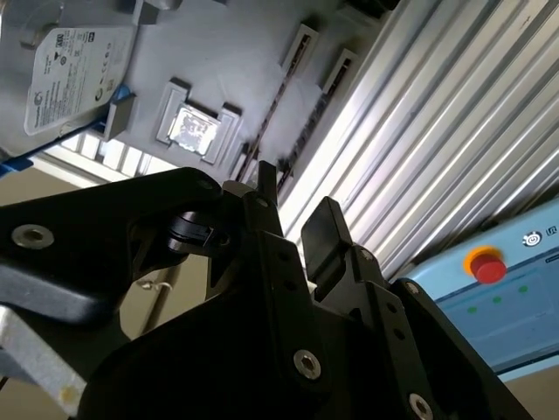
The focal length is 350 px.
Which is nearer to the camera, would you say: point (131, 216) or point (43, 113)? Of the two, point (131, 216) and point (43, 113), the one nearest the camera is point (131, 216).
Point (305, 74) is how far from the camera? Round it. The depth at point (305, 74) is 28 cm.
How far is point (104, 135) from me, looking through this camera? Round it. The image puts point (104, 135) at a depth of 27 cm.
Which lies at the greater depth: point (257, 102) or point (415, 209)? As for point (257, 102) and point (415, 209), the farther away is point (415, 209).
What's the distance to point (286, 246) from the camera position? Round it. In this image, the depth of point (286, 246) is roughly 9 cm.
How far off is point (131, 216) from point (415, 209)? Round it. Between point (415, 209) and point (131, 216), the distance is 32 cm.
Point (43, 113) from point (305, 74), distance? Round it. The distance separating point (43, 113) and point (305, 74) is roughly 19 cm.
